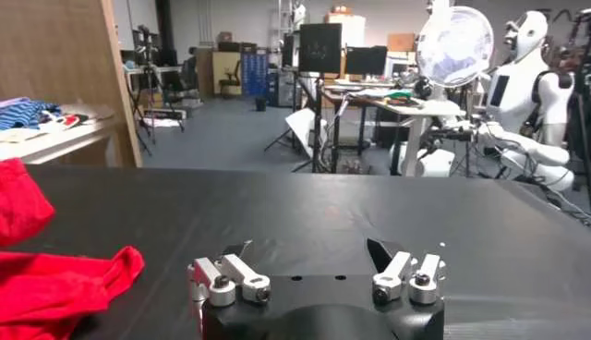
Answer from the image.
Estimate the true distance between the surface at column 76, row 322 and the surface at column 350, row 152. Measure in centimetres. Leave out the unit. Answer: 330
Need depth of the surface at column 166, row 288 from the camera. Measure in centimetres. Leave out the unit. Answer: 33
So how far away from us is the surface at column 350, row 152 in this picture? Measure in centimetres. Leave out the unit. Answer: 345
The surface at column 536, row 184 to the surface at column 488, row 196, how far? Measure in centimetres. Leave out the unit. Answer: 142
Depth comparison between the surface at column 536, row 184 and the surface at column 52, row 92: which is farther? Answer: surface at column 536, row 184
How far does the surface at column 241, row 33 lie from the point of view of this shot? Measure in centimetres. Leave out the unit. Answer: 690
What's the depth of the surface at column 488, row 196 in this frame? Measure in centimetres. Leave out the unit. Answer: 56
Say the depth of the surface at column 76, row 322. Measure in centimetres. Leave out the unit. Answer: 28
